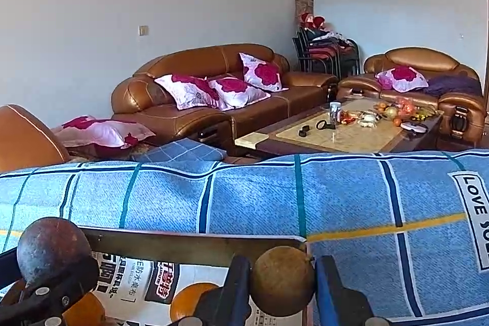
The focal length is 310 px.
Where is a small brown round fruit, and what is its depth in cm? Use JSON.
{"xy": [282, 279], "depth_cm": 11.1}
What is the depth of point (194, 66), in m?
2.53
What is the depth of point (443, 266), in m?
0.21
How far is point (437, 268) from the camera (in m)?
0.21
